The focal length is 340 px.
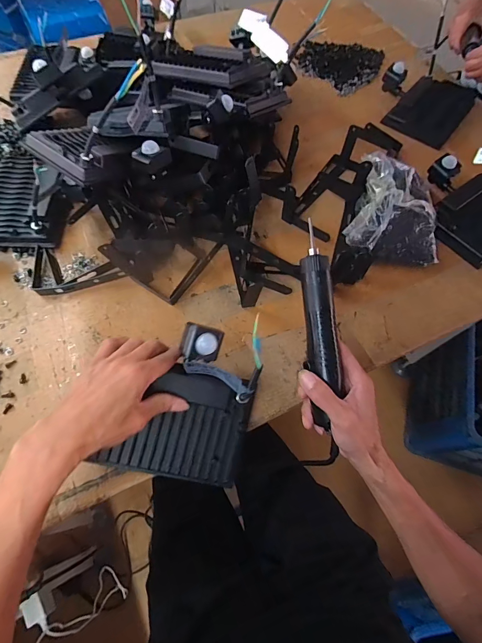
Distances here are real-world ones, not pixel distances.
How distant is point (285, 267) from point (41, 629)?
690 millimetres

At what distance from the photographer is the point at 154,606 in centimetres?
51.4

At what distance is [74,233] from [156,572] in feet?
1.863

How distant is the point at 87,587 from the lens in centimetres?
99.6

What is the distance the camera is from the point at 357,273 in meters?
0.518

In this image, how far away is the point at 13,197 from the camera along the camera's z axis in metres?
0.542

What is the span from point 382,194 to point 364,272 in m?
0.120

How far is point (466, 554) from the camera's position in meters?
0.380

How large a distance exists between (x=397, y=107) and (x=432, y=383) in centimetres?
81.7

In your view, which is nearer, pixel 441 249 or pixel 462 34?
pixel 441 249

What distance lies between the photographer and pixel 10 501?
0.267 m

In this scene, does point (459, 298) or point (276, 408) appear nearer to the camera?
point (276, 408)

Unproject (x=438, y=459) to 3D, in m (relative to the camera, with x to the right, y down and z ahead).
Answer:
(0.639, 0.446, 1.100)

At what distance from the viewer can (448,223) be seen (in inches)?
22.05

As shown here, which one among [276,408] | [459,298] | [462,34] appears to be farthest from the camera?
[462,34]

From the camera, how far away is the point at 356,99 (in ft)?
2.424

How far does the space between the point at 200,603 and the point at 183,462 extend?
0.279 m

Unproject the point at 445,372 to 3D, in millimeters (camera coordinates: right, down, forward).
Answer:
(640, 160, 1067)

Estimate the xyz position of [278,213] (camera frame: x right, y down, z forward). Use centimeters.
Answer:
(6.5, -18.6, 58.4)

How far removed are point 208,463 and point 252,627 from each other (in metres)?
0.257

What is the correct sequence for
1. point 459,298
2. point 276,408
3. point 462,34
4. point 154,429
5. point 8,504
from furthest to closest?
point 462,34 > point 459,298 > point 276,408 > point 154,429 > point 8,504

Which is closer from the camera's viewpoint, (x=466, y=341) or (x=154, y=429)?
(x=154, y=429)

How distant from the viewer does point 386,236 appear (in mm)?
537
